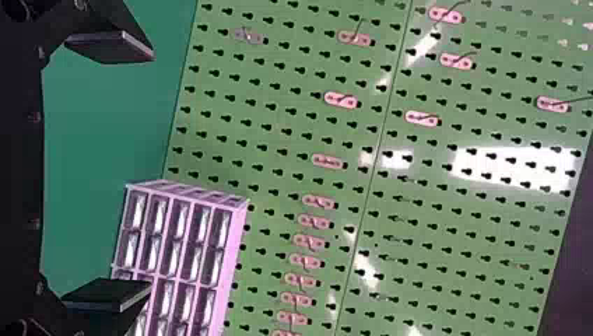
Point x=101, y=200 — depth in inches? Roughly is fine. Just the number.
20
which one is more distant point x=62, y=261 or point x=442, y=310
point x=442, y=310
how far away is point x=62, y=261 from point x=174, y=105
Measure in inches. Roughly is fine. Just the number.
16
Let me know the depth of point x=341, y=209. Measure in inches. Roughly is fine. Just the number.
29
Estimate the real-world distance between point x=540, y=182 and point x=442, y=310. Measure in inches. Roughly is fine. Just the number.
16
